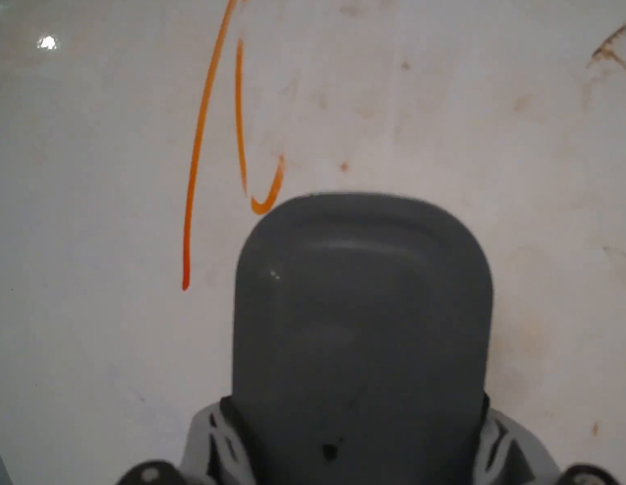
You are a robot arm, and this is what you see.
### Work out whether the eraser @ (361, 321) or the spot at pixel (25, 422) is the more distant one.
The spot at pixel (25, 422)

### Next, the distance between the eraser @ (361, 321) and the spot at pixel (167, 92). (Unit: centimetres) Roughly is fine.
9 cm

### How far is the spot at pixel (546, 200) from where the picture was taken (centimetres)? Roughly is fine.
9 cm

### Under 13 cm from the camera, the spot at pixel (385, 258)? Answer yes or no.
Yes

